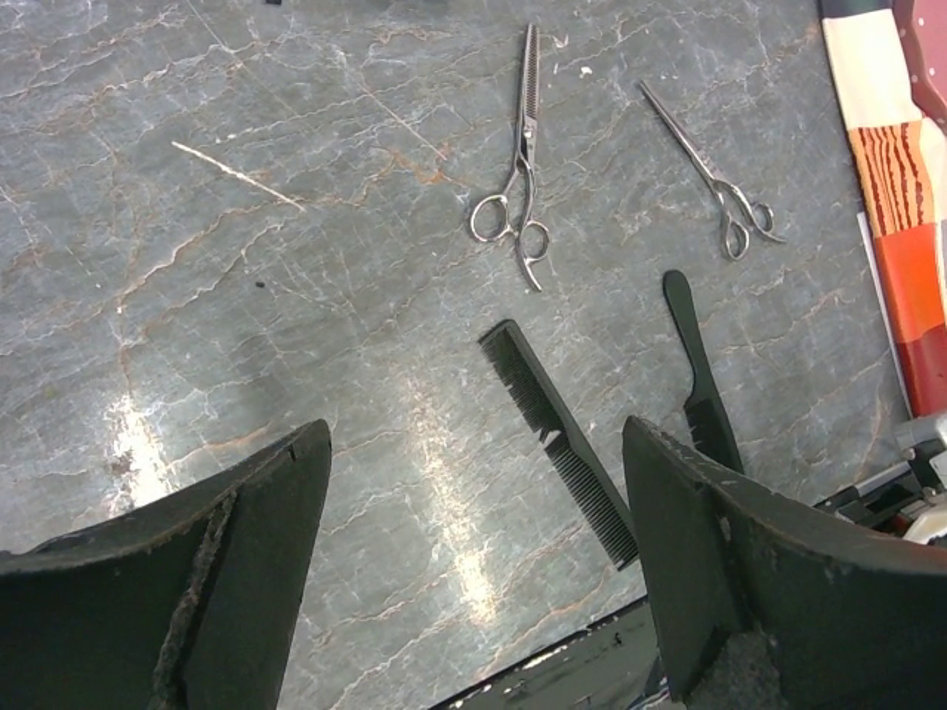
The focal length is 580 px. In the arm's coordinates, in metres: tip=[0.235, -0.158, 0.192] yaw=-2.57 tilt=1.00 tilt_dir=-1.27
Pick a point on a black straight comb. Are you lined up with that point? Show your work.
Black straight comb: pixel (548, 414)
Spot straight below the gripper: (352, 411)
Gap right in the picture ≈ 0.121 m
Gap up in the picture ≈ -0.004 m
Picture right, in the arm's axes = (cos(yaw), sin(yaw)) = (cos(-2.57), sin(-2.57)) = (-0.841, -0.541)
Picture up, in the arm's axes = (-sin(yaw), cos(yaw)) = (0.541, -0.841)
Move = gap right × picture right + gap up × picture up = 0.121 × (-0.841, -0.541) + (-0.004) × (0.541, -0.841) = (-0.104, -0.062) m
Target = tip + move = (0.235, -0.158) + (-0.104, -0.062) = (0.131, -0.220) m
Distance to move = √((-0.104)² + (-0.062)²) = 0.121 m
Lined up (within 0.02 m)? 0.121 ≥ 0.02, so no
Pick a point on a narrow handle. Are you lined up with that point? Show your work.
Narrow handle: pixel (678, 296)
Spot straight below the gripper: (352, 411)
Gap right in the picture ≈ 0.225 m
Gap up in the picture ≈ 0.076 m
Picture right, in the arm's axes = (cos(yaw), sin(yaw)) = (cos(-2.57), sin(-2.57)) = (-0.841, -0.541)
Picture up, in the arm's axes = (-sin(yaw), cos(yaw)) = (0.541, -0.841)
Move = gap right × picture right + gap up × picture up = 0.225 × (-0.841, -0.541) + 0.076 × (0.541, -0.841) = (-0.148, -0.186) m
Target = tip + move = (0.235, -0.158) + (-0.148, -0.186) = (0.087, -0.344) m
Distance to move = √((-0.148)² + (-0.186)²) = 0.238 m
Lined up (within 0.02 m)? 0.238 ≥ 0.02, so no
